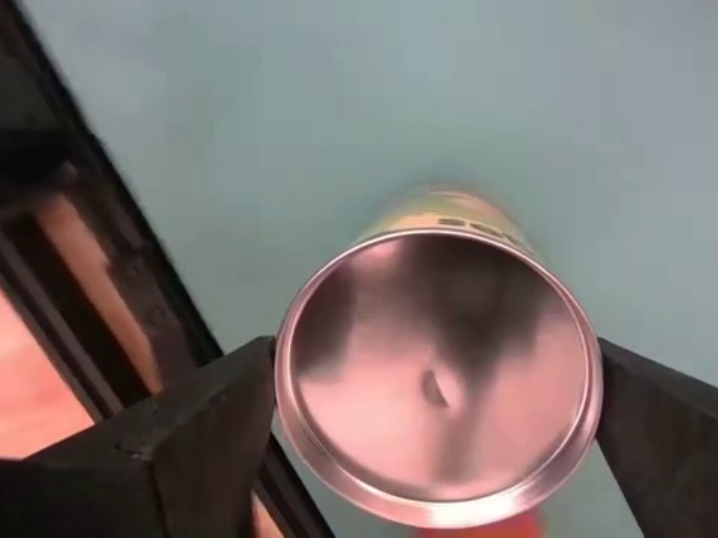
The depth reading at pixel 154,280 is 215 millimeters.
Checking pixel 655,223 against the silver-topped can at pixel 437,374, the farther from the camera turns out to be pixel 655,223.
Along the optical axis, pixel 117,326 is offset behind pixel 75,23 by 39 millimeters.
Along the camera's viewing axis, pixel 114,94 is 202 millimeters out.
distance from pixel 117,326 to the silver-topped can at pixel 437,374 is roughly 184 millimeters
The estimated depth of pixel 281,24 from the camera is 186 millimeters.
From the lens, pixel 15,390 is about 254 millimeters away.
